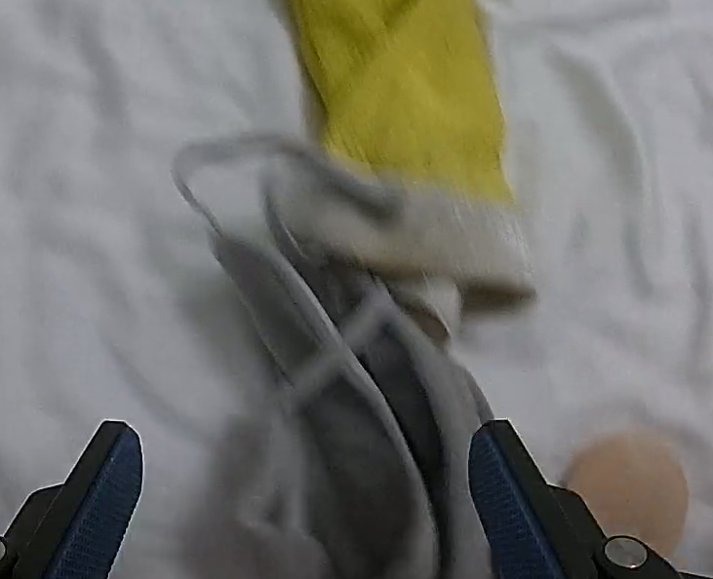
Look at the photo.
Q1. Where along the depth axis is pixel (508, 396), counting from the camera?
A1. 0.180 meters

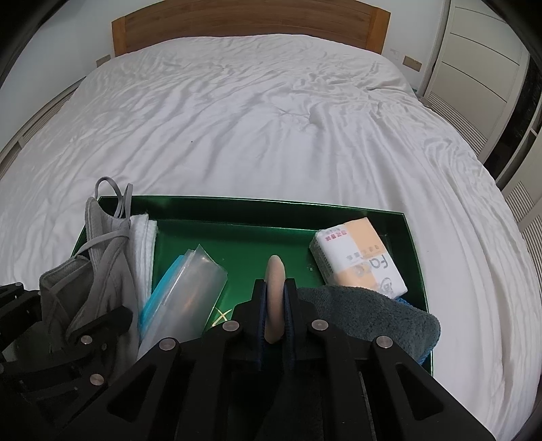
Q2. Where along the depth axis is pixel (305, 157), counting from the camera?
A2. 0.205 meters

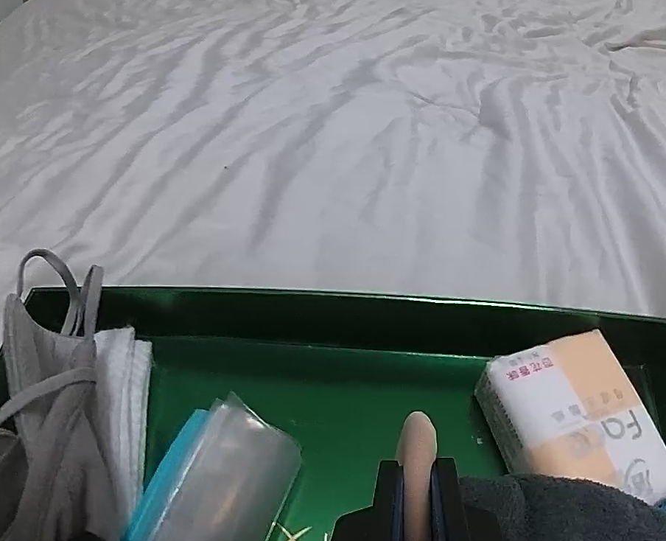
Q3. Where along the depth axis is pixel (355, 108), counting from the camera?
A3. 0.277 meters

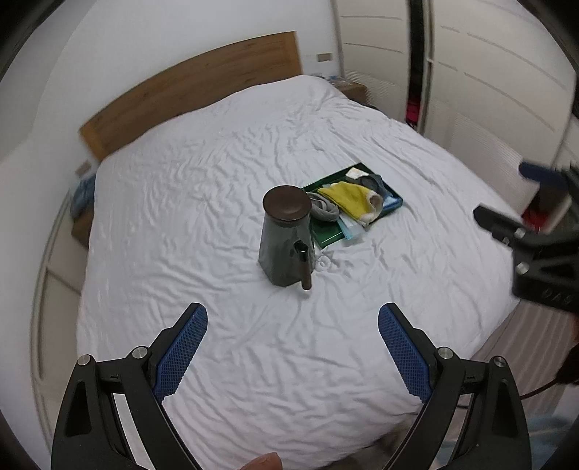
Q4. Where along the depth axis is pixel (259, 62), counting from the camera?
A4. 1.290 meters

